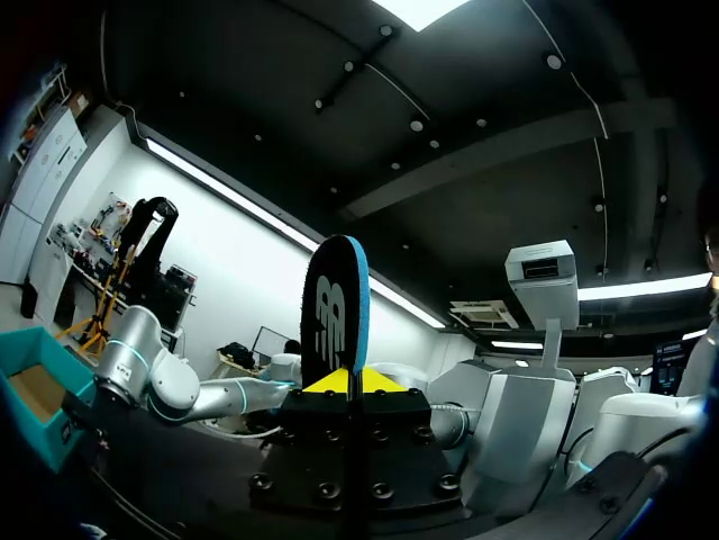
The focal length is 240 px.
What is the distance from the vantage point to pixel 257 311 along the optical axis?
2913mm

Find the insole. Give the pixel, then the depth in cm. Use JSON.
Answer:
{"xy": [337, 305], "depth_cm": 13.9}

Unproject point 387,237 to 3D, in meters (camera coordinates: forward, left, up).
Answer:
(3.805, -0.478, 0.616)

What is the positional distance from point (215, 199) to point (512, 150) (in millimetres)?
3408

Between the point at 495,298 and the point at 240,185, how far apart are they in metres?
3.894

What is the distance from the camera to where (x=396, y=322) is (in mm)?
4358

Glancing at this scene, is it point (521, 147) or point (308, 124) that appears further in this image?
point (308, 124)

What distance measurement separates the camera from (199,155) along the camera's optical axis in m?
2.244

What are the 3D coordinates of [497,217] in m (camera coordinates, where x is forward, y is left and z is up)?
(2.453, -1.686, 0.703)

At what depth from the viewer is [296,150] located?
2.725 meters

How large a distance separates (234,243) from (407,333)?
11.357 feet

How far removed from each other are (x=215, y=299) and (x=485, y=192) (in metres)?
3.437

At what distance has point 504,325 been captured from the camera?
3.498 m

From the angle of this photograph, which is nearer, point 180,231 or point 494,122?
point 494,122

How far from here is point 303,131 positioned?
238.3 centimetres

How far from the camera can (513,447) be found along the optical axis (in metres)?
0.289

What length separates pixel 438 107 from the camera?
5.287ft
